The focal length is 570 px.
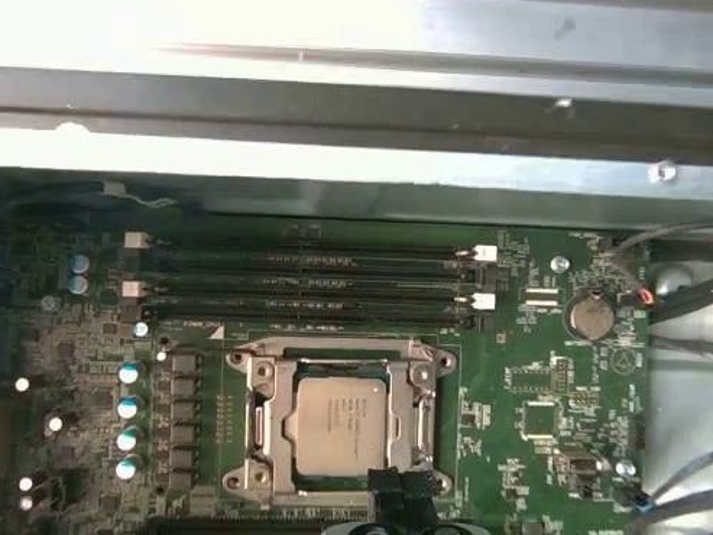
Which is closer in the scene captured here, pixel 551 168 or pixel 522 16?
pixel 551 168

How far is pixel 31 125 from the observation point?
4.29 inches

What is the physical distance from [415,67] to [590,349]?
0.163 m

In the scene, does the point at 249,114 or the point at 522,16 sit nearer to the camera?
the point at 249,114

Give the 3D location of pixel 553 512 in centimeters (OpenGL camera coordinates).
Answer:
(9.3, -11.6, -26.5)

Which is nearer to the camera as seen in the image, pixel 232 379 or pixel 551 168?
pixel 551 168

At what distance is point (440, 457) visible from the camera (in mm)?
263

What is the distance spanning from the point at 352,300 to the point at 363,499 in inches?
3.55

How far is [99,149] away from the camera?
0.109m

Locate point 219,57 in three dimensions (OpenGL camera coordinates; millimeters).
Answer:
(-67, 103, -283)

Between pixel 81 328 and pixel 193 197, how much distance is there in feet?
0.260

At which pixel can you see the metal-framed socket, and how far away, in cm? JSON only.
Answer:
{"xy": [248, 422], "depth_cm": 25.0}

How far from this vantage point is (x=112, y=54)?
277mm

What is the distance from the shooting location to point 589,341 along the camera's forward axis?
0.268m

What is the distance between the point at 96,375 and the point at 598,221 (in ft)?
0.764

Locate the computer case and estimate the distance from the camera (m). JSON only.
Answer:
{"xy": [369, 109], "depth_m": 0.112}

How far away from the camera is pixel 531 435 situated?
26.6 centimetres

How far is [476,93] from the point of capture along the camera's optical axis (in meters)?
0.113

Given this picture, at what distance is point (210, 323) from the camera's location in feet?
0.851

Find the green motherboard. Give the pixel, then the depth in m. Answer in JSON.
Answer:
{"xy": [540, 369], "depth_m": 0.267}
